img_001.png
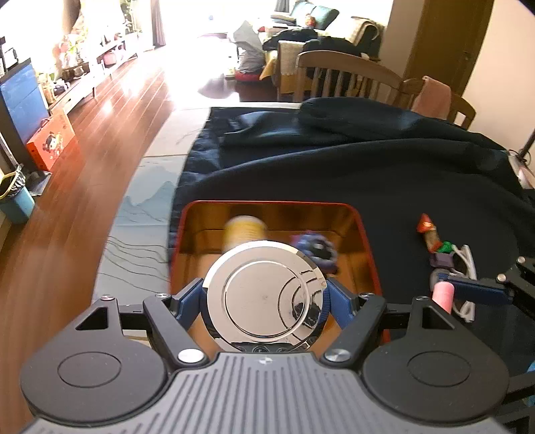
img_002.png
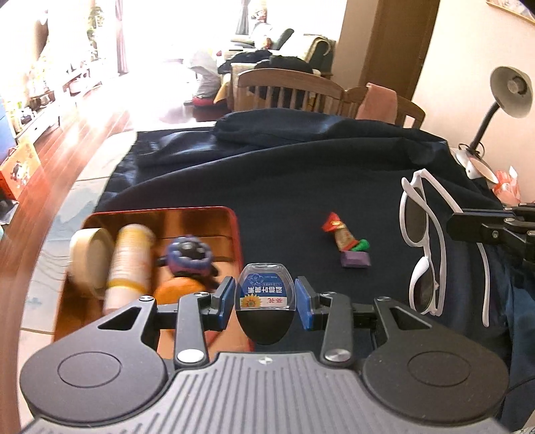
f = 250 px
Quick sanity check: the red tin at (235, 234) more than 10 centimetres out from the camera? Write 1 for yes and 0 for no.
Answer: 1
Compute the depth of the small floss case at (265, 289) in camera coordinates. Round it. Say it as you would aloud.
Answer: Fifteen centimetres.
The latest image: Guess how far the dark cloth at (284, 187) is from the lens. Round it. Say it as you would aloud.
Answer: Thirty-nine centimetres.
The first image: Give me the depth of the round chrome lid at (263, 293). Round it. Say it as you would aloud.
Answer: Thirteen centimetres.
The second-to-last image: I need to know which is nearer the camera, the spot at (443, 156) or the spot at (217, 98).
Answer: The spot at (443, 156).
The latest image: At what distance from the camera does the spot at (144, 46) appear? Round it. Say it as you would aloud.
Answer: Three hundred twenty-two centimetres.
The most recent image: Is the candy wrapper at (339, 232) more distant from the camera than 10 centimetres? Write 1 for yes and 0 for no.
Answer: 1
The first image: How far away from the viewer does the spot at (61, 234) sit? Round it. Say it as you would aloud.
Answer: One hundred twelve centimetres.
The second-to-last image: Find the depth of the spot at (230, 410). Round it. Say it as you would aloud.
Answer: Four centimetres.
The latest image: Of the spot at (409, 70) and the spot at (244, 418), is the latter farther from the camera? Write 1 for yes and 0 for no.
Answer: 0
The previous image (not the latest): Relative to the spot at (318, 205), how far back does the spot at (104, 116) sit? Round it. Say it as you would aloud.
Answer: One hundred sixty-six centimetres.
